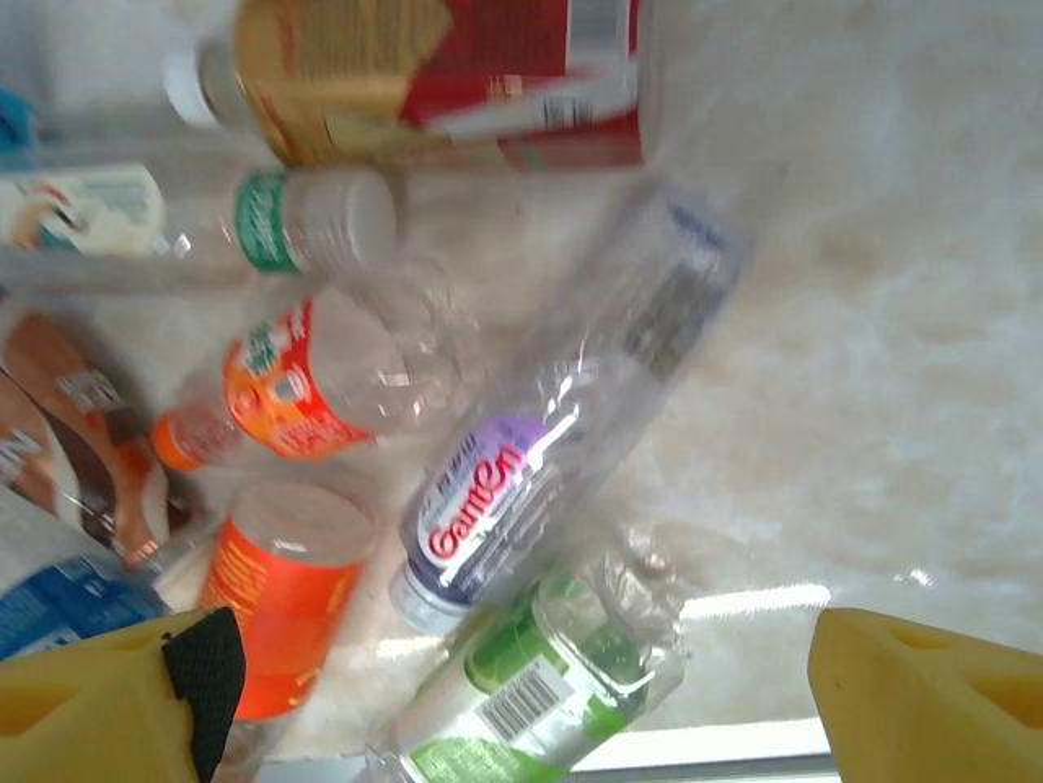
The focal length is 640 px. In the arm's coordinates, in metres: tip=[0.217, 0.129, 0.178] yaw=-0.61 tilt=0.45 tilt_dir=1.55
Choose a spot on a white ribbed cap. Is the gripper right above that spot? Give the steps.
White ribbed cap: at (183, 82)
Going straight down, the gripper lands at: (627, 461)
Offset right in the image ≈ -0.162 m
Offset up in the image ≈ 0.141 m
Image right, in the arm's axes = (cos(yaw), sin(yaw)) = (cos(-0.61), sin(-0.61)) = (0.820, -0.573)
Image up, in the arm's axes = (-sin(yaw), cos(yaw)) = (0.573, 0.820)
Move = offset right × image right + offset up × image up = -0.162 × (0.820, -0.573) + 0.141 × (0.573, 0.820) = (-0.052, 0.208) m
Target = tip + move = (0.217, 0.129) + (-0.052, 0.208) = (0.165, 0.337) m
Distance to move = √((-0.052)² + 0.208²) = 0.214 m
Lined up (within 0.02 m)? 0.214 ≥ 0.02, so no
